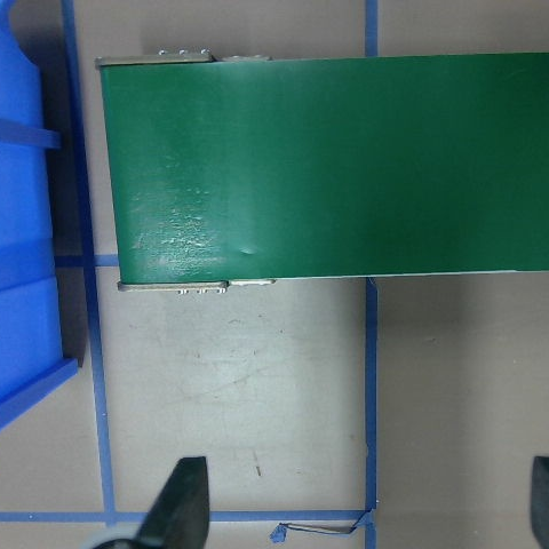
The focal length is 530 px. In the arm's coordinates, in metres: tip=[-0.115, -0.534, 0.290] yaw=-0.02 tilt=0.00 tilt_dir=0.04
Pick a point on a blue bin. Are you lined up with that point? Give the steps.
Blue bin: pixel (16, 363)
Going straight down, the gripper lands at: (349, 304)
Error right in the picture ≈ -0.247 m
Error up in the picture ≈ -0.026 m
Picture right, in the arm's axes = (cos(yaw), sin(yaw)) = (cos(-0.02), sin(-0.02)) = (1.000, -0.020)
Picture up, in the arm's axes = (-sin(yaw), cos(yaw)) = (0.020, 1.000)
Move = error right × picture right + error up × picture up = -0.247 × (1.000, -0.020) + (-0.026) × (0.020, 1.000) = (-0.248, -0.021) m
New position = tip + move = (-0.115, -0.534) + (-0.248, -0.021) = (-0.363, -0.555) m
Length of the move = √((-0.248)² + (-0.021)²) = 0.249 m
Lined up (within 0.02 m)? 0.249 ≥ 0.02, so no
